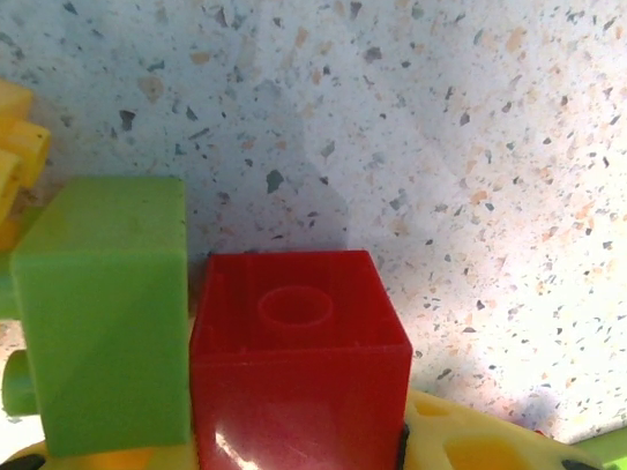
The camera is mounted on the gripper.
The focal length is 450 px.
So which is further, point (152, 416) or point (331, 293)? point (331, 293)
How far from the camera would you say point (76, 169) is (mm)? 74 mm
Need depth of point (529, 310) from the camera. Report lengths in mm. 120 mm
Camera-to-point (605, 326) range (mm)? 132 mm
